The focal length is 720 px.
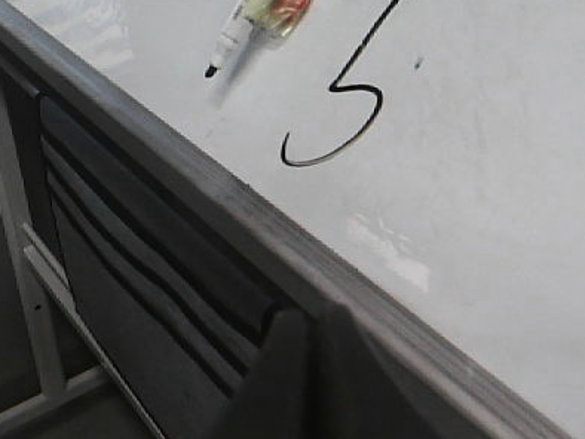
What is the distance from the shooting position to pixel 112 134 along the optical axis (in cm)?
49.4

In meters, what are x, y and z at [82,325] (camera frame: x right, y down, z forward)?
(-0.255, 0.128, 0.910)

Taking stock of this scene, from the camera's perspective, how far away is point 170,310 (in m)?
0.612

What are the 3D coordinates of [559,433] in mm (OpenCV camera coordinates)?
(94, 75, 261)

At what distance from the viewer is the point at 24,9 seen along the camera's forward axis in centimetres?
60.9

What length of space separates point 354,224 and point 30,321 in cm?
99.7

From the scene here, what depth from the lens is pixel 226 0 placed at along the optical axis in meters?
0.446

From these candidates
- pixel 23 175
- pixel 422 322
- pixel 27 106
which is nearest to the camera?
pixel 422 322

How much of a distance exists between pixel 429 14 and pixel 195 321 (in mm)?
324

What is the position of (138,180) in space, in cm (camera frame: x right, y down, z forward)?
(-12.1, -3.1, 57.8)

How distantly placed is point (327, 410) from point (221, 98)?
1.148 ft

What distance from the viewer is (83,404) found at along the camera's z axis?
1397 mm

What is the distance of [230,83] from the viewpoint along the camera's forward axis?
1.388ft

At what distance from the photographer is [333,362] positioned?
0.309 feet

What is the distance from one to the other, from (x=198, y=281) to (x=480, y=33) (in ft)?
0.982

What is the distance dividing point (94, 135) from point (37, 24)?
104 mm

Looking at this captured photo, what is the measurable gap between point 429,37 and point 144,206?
31.0cm

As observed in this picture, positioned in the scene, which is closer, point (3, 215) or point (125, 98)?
point (125, 98)

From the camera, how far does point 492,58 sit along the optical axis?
321mm

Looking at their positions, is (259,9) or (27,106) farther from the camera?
(27,106)

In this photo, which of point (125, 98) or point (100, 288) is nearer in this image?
point (125, 98)

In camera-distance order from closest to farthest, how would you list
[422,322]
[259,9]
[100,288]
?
[422,322], [259,9], [100,288]

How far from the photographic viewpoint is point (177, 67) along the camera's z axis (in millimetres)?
458
